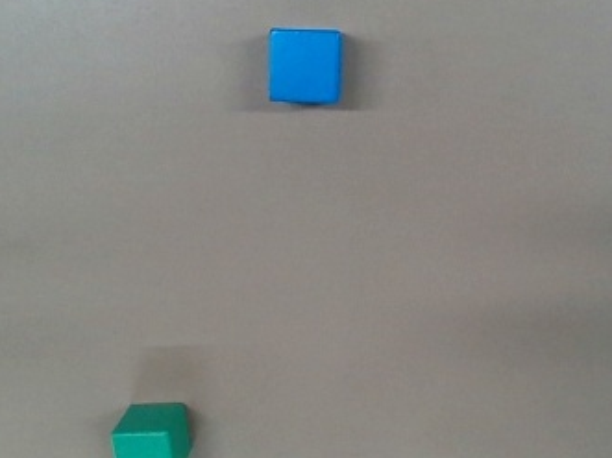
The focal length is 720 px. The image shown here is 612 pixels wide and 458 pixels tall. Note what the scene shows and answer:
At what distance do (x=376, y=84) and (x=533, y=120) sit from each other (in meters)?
0.123

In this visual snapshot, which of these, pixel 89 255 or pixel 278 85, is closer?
pixel 278 85

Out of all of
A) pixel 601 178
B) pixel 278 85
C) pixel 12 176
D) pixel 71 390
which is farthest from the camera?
pixel 71 390

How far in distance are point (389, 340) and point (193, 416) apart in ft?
0.607

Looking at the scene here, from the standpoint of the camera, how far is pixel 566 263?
1.856 feet

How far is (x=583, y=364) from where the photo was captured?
1.921 feet

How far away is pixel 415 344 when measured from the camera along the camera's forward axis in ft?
1.946

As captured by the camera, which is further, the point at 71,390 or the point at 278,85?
the point at 71,390

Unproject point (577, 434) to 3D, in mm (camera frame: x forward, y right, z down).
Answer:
(602, 231, 176)

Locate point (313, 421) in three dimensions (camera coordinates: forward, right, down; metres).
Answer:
(0.620, 0.007, 0.167)

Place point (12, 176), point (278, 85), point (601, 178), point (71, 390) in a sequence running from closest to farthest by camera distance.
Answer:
point (278, 85)
point (601, 178)
point (12, 176)
point (71, 390)

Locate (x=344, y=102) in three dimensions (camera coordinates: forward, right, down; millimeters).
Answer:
(549, 30, -97)

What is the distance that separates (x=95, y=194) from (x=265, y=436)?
253 millimetres

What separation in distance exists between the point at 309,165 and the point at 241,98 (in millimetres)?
74

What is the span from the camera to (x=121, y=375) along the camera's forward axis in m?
0.624

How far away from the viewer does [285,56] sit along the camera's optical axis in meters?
0.497

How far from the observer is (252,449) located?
2.072 feet

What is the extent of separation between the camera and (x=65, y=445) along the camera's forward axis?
2.118ft

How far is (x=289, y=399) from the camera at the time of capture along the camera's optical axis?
616 mm

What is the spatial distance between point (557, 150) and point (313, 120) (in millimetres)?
189

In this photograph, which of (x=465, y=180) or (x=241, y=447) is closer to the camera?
(x=465, y=180)

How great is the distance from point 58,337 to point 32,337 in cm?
2.3

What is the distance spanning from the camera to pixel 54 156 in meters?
0.579
